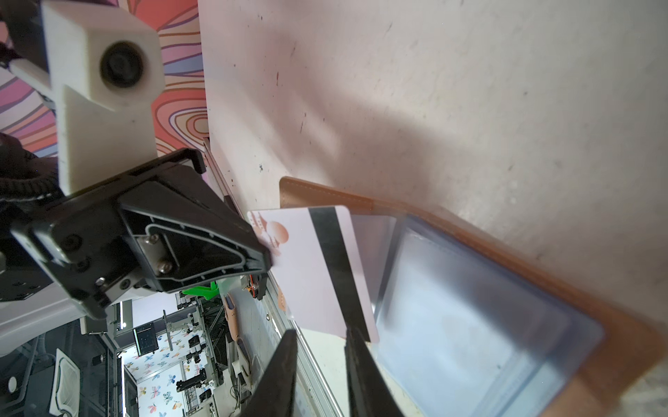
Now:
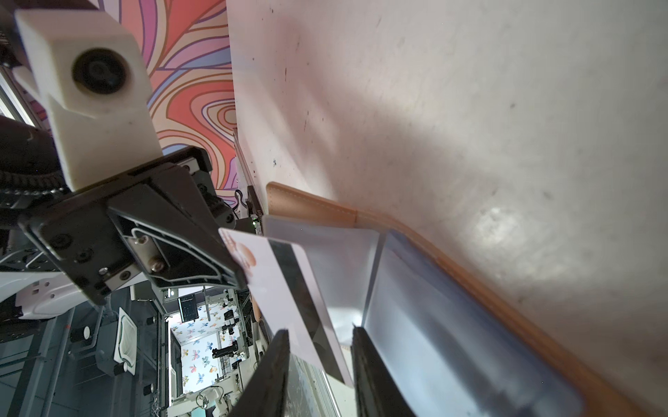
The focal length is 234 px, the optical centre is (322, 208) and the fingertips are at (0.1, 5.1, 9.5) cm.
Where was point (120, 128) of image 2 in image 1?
[123, 126]
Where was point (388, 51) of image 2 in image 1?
[399, 52]
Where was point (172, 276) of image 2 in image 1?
[183, 275]
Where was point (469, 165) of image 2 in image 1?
[486, 147]
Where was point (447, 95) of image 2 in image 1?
[462, 88]
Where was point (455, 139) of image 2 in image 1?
[470, 125]
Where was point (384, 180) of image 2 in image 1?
[396, 170]
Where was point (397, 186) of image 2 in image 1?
[411, 174]
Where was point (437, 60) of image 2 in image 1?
[450, 59]
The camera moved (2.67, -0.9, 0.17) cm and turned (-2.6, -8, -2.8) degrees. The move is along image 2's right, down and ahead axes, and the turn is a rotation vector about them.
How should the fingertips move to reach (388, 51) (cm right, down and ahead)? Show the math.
Same point in image 1: (399, 52)
Lens distortion: small
Corrected for the turn = (399, 52) rotated by (2.6, 8, 2.8) degrees = (449, 31)
Parallax in x = 449 - 388 = 61 px
Pixels from centre = 449 - 322 = 127 px
Depth = (focal length · move right - pixels from centre · move ahead) / parallax = (234 · 2.67 - 127 · 0.17) / 61 = (624.78 - 21.59) / 61 = 603.19 / 61 = 9.9 cm
Right of the camera ≈ 2.8 cm
Down from the camera ≈ -6.2 cm
From the fingertips = (right, down, depth) - fingertips = (2.8, -6.2, 9.9) - (0.1, 5.1, 9.5) = (2.7, -11.3, 0.4) cm
Between the fingers? no
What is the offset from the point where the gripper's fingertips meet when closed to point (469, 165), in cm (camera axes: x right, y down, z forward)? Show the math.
Same point in image 1: (486, 147)
Lens distortion: small
Corrected for the turn = (486, 147) rotated by (2.6, 8, 2.8) degrees = (547, 137)
Parallax in x = 547 - 469 = 78 px
Pixels from centre = 547 - 322 = 225 px
Depth = (focal length · move right - pixels from centre · move ahead) / parallax = (234 · 2.67 - 225 · 0.17) / 78 = (624.78 - 38.25) / 78 = 586.53 / 78 = 7.5 cm
Right of the camera = (x - centre x) · depth / focal length = (469 - 322) · 7.5 / 234 = 4.7 cm
Down from the camera = (y - centre y) · depth / focal length = (165 - 208) · 7.5 / 234 = -1.4 cm
From the fingertips = (right, down, depth) - fingertips = (4.7, -1.4, 7.5) - (0.1, 5.1, 9.5) = (4.6, -6.5, -2.0) cm
Between the fingers? no
